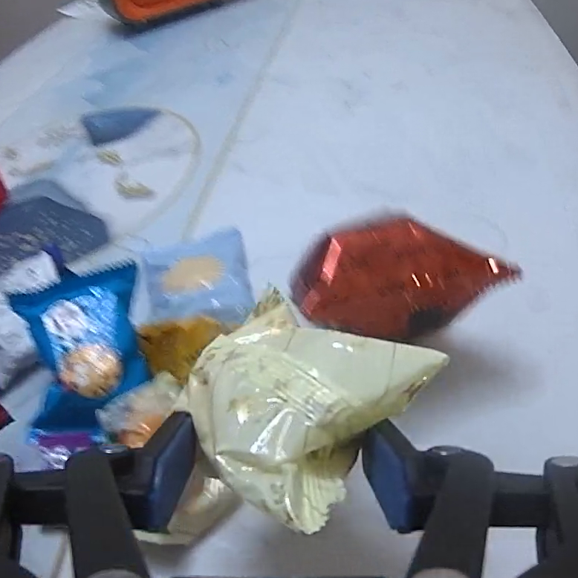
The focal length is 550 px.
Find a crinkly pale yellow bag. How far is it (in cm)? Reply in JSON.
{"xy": [299, 393], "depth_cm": 12.2}
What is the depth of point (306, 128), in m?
0.413
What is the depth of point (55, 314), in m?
0.242
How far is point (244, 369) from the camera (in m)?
0.130
